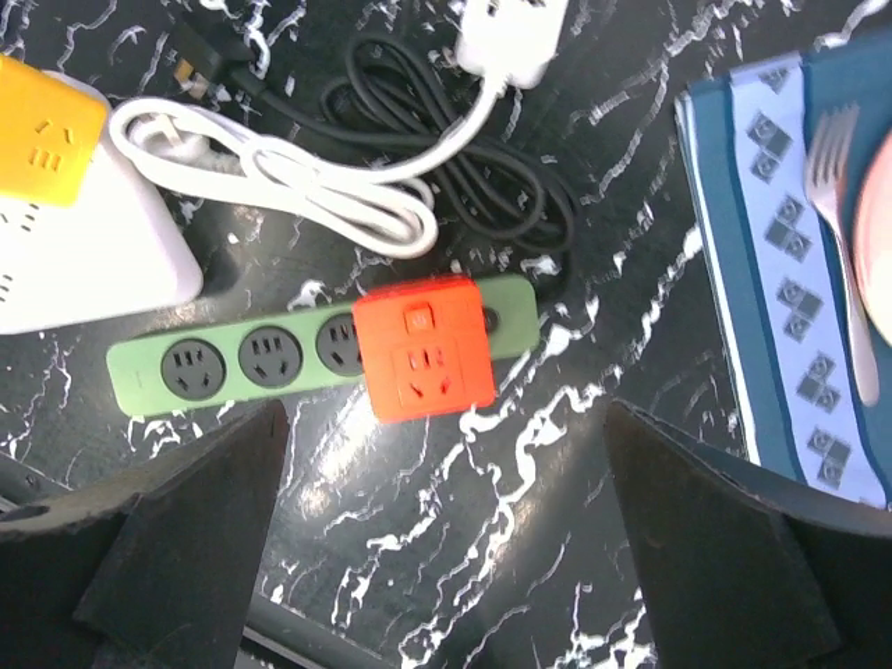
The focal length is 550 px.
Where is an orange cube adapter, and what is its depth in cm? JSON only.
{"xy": [423, 328], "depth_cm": 25.2}
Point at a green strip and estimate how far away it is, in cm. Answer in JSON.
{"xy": [134, 361], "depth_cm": 30.9}
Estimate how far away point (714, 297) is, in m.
0.351
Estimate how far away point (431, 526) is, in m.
0.367
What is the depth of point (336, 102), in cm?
31.8
